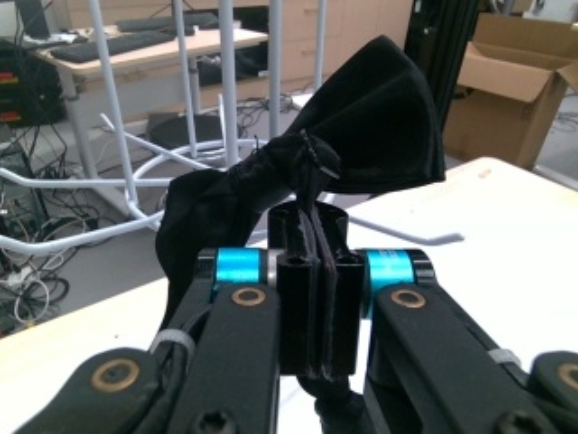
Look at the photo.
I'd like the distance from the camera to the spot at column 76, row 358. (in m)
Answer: 0.333 metres
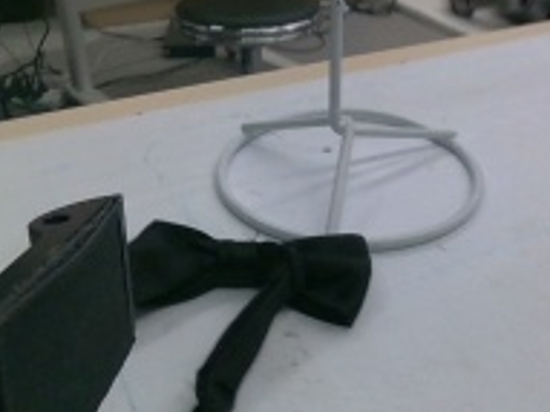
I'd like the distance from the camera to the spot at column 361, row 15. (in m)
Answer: 2.714 metres
